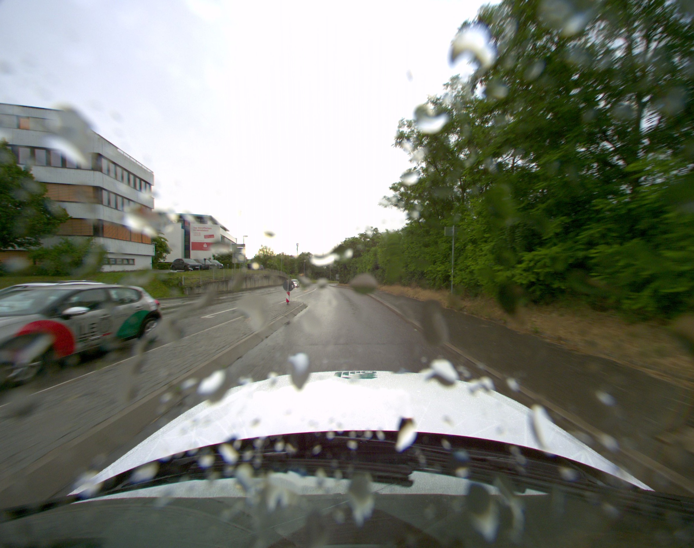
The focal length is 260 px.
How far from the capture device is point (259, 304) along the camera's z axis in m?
13.0

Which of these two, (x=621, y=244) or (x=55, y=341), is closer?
(x=55, y=341)

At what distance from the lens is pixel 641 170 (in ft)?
12.1

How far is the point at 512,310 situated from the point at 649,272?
364 cm

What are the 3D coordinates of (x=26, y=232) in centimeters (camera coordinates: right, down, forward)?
(-2494, -303, 1989)

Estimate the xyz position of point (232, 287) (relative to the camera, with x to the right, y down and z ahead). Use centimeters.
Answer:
(-1529, 191, 3330)

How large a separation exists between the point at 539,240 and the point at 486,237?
227cm

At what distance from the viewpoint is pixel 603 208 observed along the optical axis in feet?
17.0

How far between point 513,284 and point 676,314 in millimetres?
3919

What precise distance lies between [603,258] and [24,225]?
104 ft

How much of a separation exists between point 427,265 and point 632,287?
11059mm

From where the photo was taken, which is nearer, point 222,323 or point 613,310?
point 613,310

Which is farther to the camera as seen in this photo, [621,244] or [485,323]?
[485,323]

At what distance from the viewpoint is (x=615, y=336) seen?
4.61 m

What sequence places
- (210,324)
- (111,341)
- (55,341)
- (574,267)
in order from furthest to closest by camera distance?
(210,324), (574,267), (111,341), (55,341)

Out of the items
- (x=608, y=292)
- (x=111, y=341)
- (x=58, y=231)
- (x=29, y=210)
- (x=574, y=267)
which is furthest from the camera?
(x=58, y=231)

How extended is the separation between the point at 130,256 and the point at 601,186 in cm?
4060

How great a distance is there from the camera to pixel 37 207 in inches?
774

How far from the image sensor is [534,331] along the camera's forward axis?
6.08m

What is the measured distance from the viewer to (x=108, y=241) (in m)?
26.7

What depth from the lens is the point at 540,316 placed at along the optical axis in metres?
6.60

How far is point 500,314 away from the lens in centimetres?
781

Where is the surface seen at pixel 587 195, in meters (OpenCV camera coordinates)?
(5.51, -1.78, 6.09)
